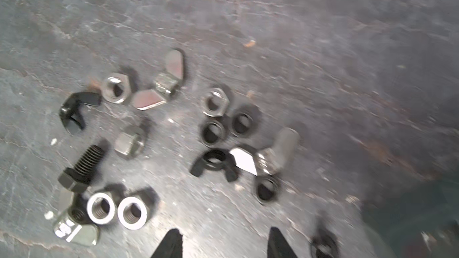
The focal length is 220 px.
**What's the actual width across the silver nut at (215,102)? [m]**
0.021

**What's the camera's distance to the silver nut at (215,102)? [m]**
0.185

